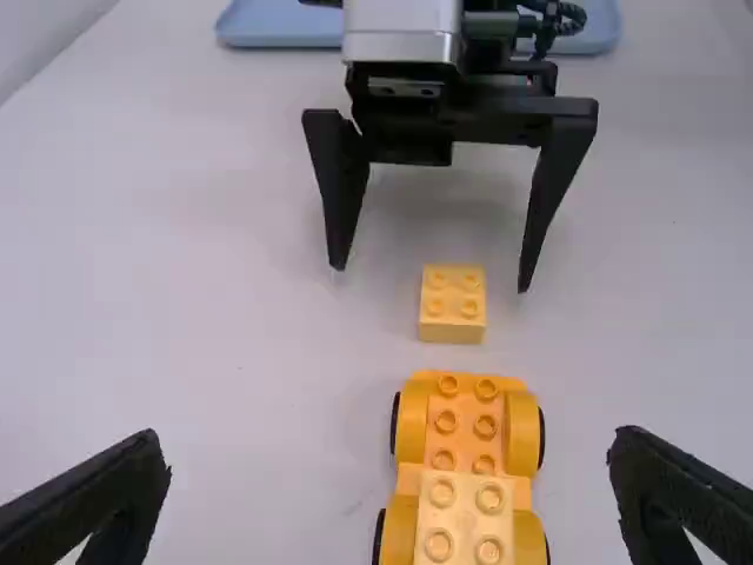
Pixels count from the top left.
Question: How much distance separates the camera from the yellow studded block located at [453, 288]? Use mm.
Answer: 231 mm

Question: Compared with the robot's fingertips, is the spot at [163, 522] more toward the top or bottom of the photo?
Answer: Bottom

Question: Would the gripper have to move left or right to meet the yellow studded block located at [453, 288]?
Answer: Right

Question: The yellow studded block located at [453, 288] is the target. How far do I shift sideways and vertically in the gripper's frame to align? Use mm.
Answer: 33 mm to the right, 30 mm down

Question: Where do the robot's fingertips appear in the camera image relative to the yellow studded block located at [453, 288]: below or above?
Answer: Below

